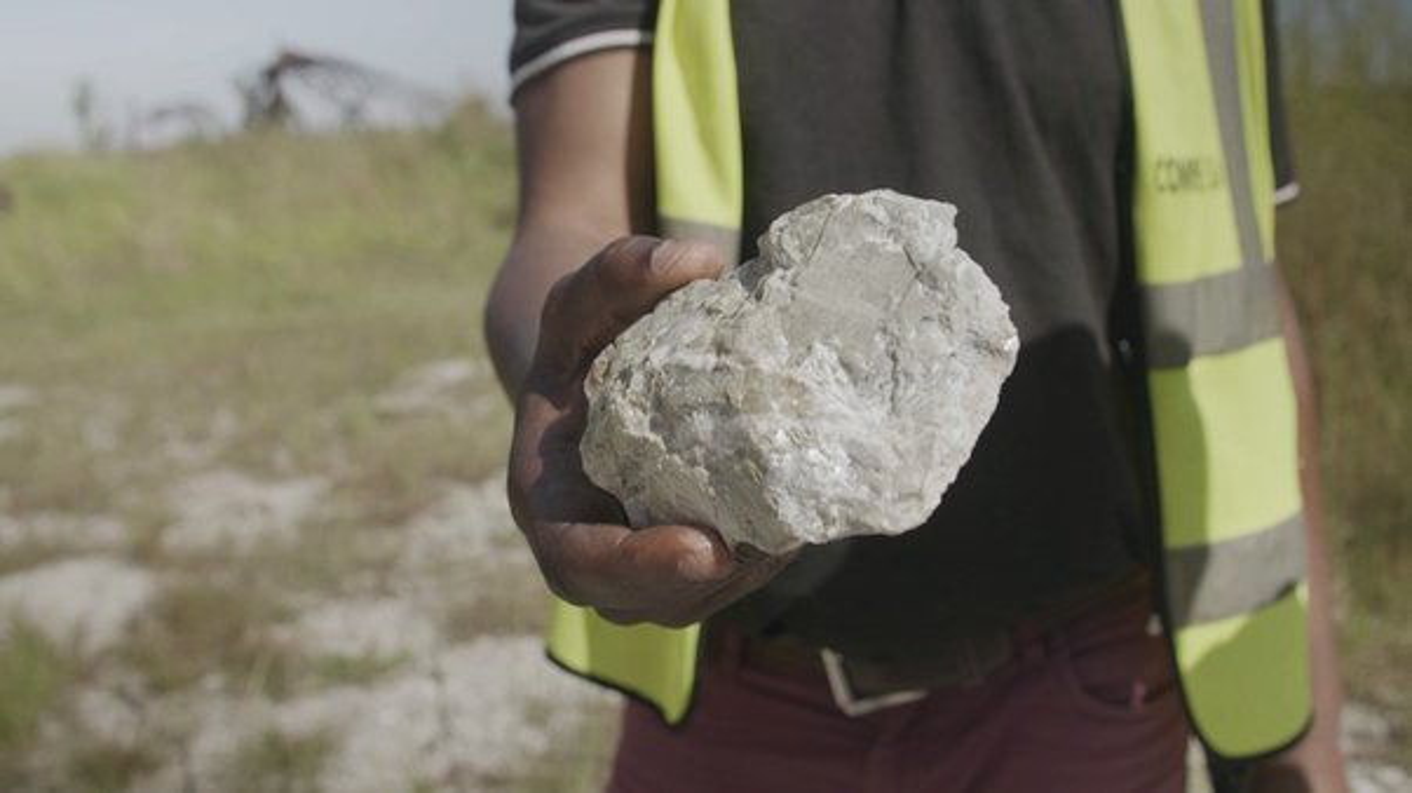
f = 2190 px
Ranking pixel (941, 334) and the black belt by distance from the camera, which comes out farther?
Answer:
the black belt
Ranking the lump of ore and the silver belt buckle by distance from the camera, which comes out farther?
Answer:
the silver belt buckle
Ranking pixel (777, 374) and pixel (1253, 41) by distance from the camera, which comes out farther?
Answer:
pixel (1253, 41)
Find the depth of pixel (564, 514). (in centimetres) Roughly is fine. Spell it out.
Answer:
seventy-four centimetres
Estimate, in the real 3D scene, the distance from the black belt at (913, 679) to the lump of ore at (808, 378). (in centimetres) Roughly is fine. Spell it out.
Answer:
twenty-eight centimetres
